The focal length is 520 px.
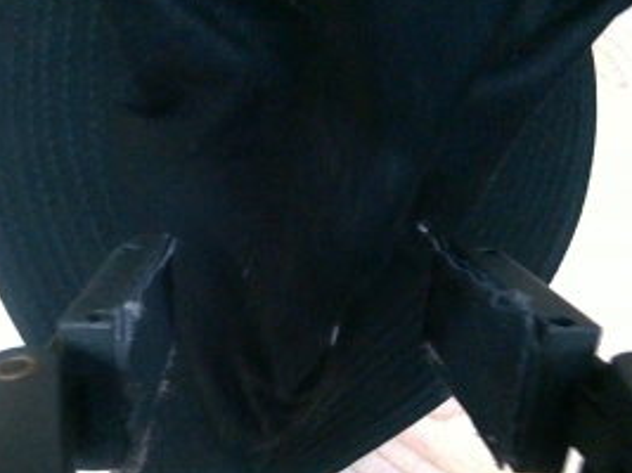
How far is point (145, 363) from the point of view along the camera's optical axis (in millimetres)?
80

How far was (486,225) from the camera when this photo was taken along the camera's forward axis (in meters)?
0.212

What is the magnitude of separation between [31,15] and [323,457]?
187 millimetres

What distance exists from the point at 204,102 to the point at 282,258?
0.059 metres

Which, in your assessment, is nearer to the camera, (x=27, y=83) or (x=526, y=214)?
(x=27, y=83)

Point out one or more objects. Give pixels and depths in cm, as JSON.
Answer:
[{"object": "crown", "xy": [282, 299], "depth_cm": 17.4}]

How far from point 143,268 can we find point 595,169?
0.219 meters

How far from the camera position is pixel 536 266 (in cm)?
22.2

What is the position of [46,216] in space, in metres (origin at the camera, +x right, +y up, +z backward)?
(-0.093, 0.007, -0.168)

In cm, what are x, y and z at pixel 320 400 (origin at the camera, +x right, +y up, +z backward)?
(0.1, -5.9, -18.4)

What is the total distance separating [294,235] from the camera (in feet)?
0.569

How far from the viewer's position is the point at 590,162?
0.233m

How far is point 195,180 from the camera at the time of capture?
0.561ft

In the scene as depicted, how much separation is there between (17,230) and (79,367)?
12.2 centimetres

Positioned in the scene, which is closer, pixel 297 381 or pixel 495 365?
pixel 495 365

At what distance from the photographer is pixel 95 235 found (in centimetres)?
17.0

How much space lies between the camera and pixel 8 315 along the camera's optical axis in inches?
6.52

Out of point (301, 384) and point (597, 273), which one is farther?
point (597, 273)
